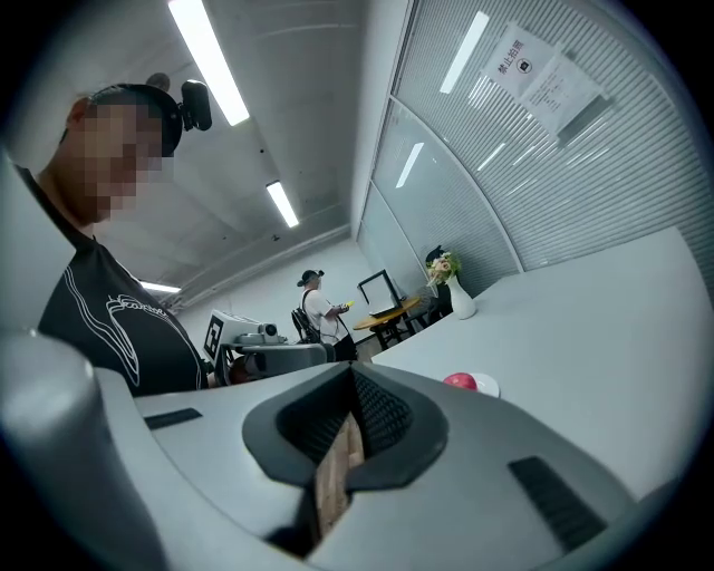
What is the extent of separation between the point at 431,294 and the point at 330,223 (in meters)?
3.421

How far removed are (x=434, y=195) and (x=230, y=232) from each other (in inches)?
169.77

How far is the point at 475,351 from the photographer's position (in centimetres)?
42.9

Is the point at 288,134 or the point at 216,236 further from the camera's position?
the point at 216,236

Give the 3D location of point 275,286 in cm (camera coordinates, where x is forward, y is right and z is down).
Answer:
(415.9, -211.4, 11.1)

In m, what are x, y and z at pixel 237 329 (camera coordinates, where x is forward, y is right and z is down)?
(0.195, -0.159, 0.064)

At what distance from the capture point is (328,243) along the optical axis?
4.510 metres

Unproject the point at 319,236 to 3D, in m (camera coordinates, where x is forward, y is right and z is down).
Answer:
(3.970, -0.881, -1.091)

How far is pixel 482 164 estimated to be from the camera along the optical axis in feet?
2.390

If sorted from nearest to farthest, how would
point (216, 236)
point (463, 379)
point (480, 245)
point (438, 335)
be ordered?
point (463, 379) → point (438, 335) → point (480, 245) → point (216, 236)

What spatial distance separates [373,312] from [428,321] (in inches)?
34.48

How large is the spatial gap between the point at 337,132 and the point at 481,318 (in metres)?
3.140

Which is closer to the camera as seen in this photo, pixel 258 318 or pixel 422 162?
pixel 422 162

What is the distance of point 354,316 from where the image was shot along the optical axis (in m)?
4.058

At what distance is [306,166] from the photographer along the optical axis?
9.304 feet

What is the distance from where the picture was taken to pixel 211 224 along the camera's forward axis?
289.5cm

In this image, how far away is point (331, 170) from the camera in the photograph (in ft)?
10.470

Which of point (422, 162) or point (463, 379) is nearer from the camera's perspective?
point (463, 379)

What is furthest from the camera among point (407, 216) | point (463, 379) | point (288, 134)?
point (288, 134)

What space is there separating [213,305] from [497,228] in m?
5.871

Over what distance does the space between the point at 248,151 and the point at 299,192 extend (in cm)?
147.3

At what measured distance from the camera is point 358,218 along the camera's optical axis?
3266 mm

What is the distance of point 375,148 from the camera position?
158.1 centimetres
